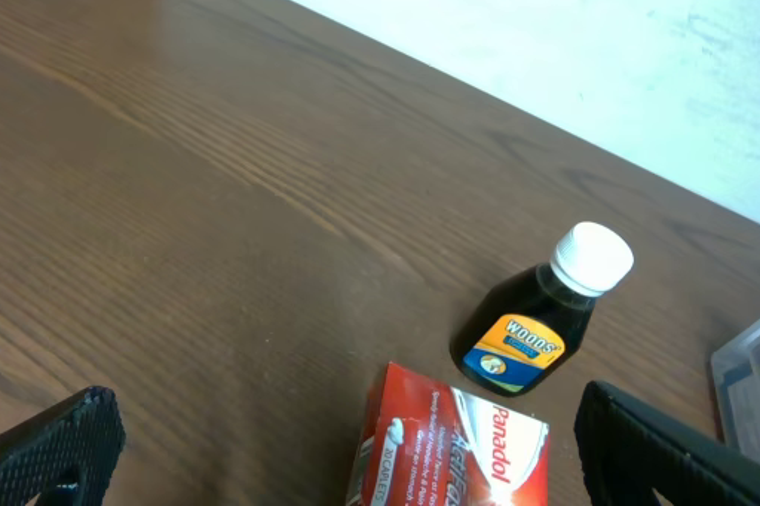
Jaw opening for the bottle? Maybe 4.6cm.
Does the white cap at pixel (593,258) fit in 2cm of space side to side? no
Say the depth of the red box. Maybe 21.3cm.
